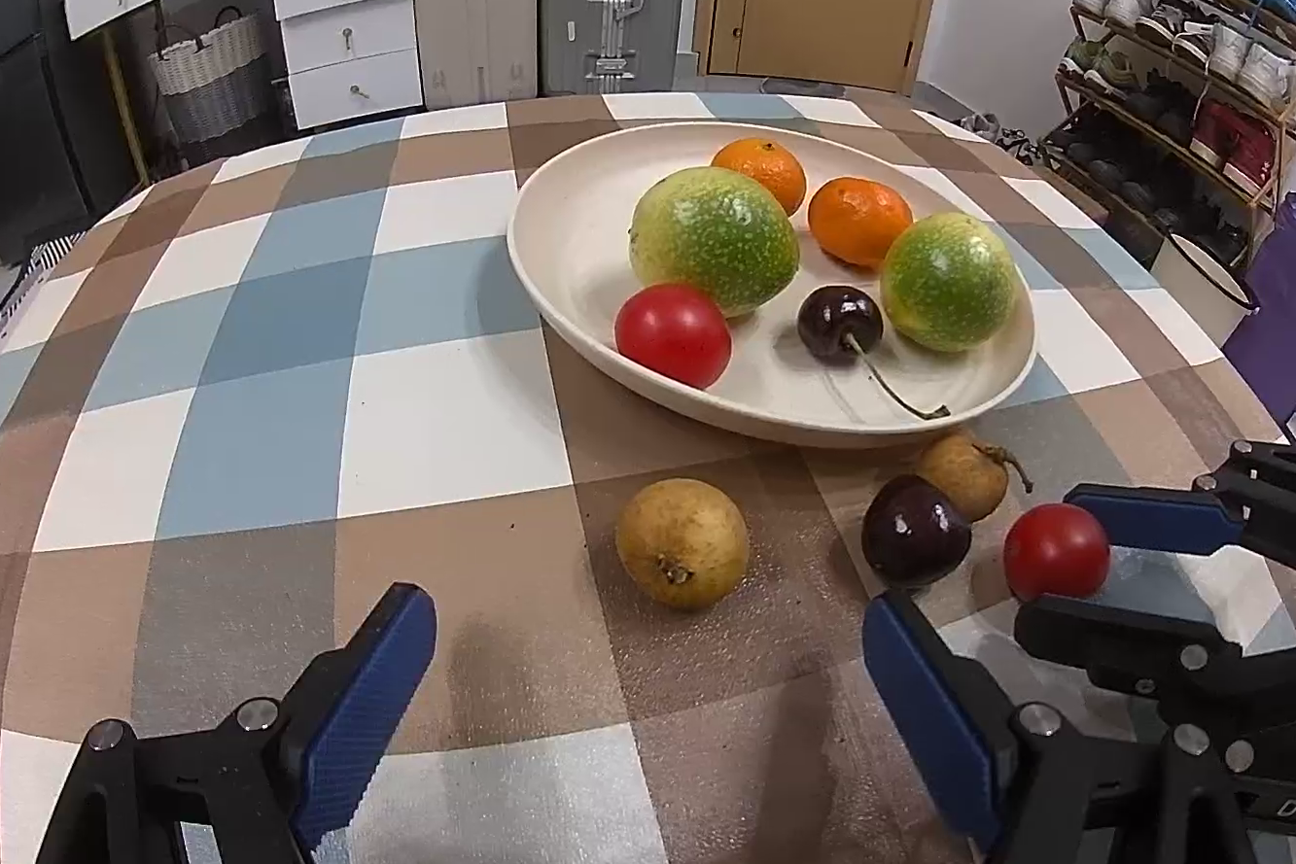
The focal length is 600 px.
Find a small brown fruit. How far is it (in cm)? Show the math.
Location: (681, 535)
Edge pixels: (636, 493), (732, 589)
Apparent size = √((732 - 636)² + (589 - 493)²) = 136 px
True size ≈ 2.9 cm
Depth = focal length · true size / apparent size = 600 · 2.9 / 136 = 12.8 cm
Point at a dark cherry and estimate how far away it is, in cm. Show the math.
Location: (837, 311)
Edge pixels: (840, 286), (840, 360)
Apparent size = 360 - 286 = 74 px
True size ≈ 2.3 cm
Depth = focal length · true size / apparent size = 600 · 2.3 / 74 = 18.6 cm
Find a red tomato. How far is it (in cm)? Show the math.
Location: (670, 328)
Edge pixels: (621, 307), (730, 353)
Apparent size = √((730 - 621)² + (353 - 307)²) = 118 px
True size ≈ 3.2 cm
Depth = focal length · true size / apparent size = 600 · 3.2 / 118 = 16.3 cm
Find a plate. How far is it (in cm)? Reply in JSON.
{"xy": [567, 237], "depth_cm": 21.7}
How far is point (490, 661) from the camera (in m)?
0.123
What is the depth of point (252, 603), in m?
0.124
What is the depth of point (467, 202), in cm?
25.2
